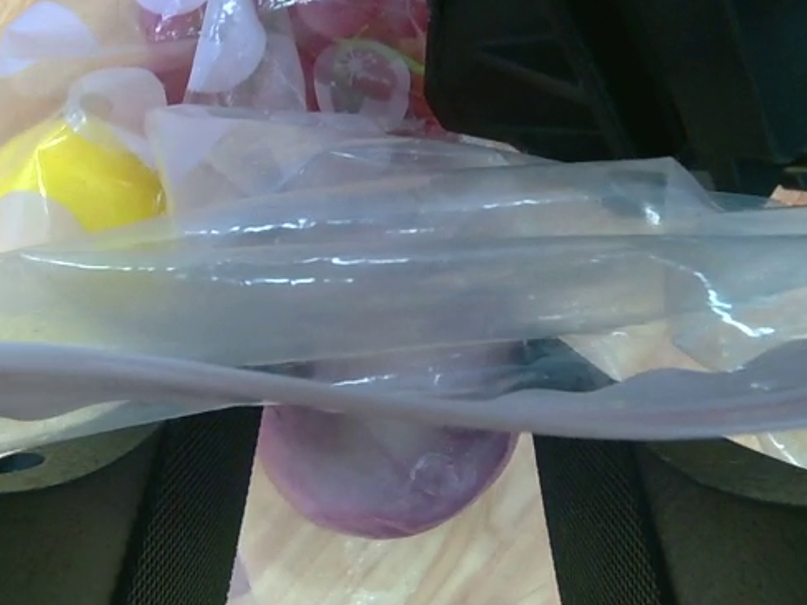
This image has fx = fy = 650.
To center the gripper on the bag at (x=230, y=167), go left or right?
Hmm, left.
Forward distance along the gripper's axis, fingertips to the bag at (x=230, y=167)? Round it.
Around 1 centimetre to go.
